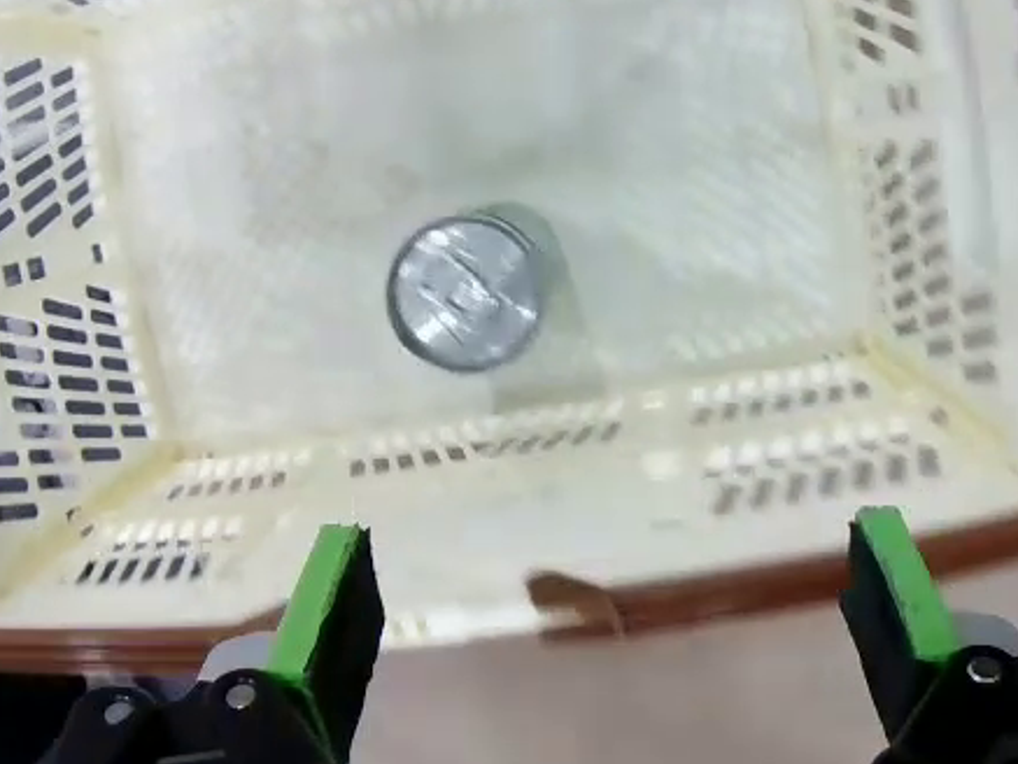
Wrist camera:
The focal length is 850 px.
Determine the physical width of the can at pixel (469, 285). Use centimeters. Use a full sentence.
A gripper closing on the can at pixel (469, 285) needs an opening of about 5.3 cm.
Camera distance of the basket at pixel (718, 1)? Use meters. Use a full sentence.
From where the picture was taken, the basket at pixel (718, 1) is about 0.370 m away.
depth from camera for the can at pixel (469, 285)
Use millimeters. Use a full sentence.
From the lens, the can at pixel (469, 285) is about 264 mm away.
